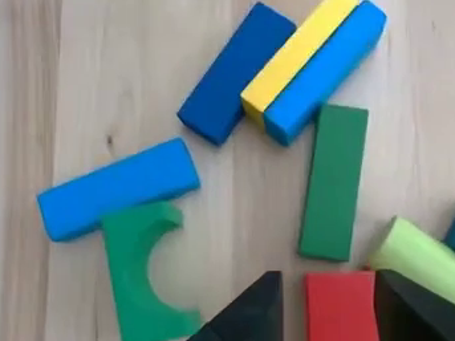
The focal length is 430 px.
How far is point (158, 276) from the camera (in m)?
0.21
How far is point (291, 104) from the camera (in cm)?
19.9
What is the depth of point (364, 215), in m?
0.22
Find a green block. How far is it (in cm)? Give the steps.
Location: (342, 121)
Edges: (323, 258), (343, 107)
Size in pixels = √((343 - 323)² + (258 - 107)²) = 152 px
Real size ≈ 7.3 cm
Distance = focal length × real size / size in pixels = 430 × 7.3 / 152 = 20.7 cm
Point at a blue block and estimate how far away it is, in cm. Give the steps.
Location: (154, 175)
Edges: (44, 220), (191, 160)
Size in pixels = √((191 - 44)² + (220 - 160)²) = 159 px
Real size ≈ 7.4 cm
Distance = focal length × real size / size in pixels = 430 × 7.4 / 159 = 20.0 cm
